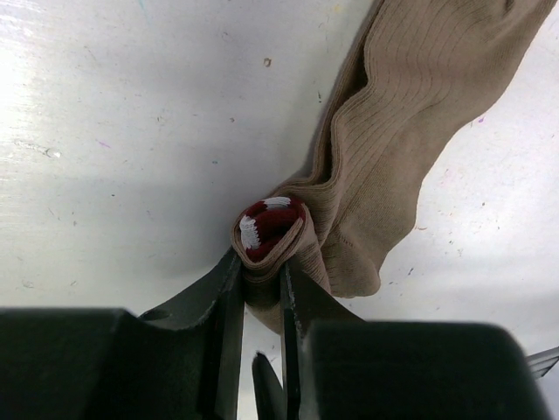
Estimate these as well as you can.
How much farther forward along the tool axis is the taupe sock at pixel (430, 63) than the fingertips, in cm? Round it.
5 centimetres

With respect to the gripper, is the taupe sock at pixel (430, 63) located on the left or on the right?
right

